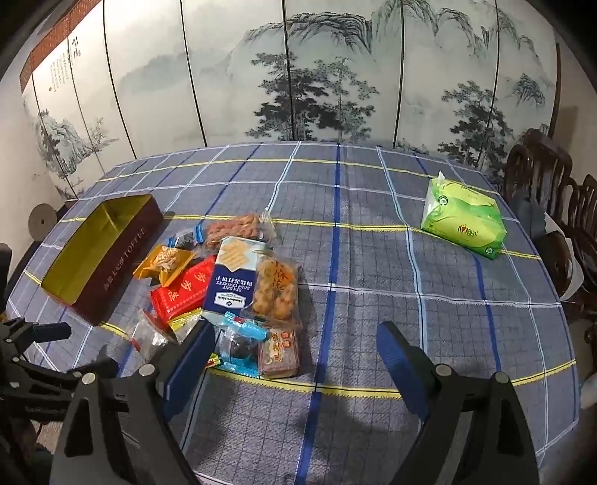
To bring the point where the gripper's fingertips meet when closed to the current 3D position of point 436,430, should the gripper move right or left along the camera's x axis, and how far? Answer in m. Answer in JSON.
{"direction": "right", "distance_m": 0.039}

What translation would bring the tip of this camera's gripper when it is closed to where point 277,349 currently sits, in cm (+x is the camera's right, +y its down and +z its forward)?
(-1.5, 4.0, 5.3)

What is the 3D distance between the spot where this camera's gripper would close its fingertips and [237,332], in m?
0.081

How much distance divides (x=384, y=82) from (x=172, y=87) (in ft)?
3.327

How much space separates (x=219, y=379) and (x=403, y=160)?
1.852 feet

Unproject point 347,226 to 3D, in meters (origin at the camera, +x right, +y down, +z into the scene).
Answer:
(0.075, -0.045, 0.314)

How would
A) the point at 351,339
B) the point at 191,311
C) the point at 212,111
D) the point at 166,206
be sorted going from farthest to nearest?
the point at 212,111
the point at 166,206
the point at 191,311
the point at 351,339

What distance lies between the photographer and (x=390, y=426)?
0.143m

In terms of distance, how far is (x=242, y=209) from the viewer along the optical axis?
356 mm

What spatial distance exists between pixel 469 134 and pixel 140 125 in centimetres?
175.0

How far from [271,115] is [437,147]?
82.3 cm

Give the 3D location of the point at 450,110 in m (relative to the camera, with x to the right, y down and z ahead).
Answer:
(0.726, -0.688, 0.712)

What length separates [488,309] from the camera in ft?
0.670

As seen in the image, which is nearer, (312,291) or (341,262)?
(312,291)

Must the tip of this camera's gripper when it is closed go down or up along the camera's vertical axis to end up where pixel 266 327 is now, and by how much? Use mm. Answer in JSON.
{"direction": "down", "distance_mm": 25}

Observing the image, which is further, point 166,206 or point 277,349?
point 166,206

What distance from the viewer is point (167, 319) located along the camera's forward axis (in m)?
0.218

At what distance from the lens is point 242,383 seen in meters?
0.182

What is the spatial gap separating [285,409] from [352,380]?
0.064m

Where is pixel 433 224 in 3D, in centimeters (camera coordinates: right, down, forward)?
(19.8, -4.8, 28.1)

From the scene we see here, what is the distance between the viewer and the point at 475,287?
227 mm

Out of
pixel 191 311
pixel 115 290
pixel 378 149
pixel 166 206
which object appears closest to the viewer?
pixel 191 311

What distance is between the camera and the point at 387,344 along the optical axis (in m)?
0.097

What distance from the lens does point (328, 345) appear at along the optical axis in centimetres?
20.3

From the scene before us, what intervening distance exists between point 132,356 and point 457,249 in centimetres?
43.5

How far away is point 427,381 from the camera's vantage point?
0.063 meters

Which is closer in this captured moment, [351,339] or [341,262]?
[351,339]
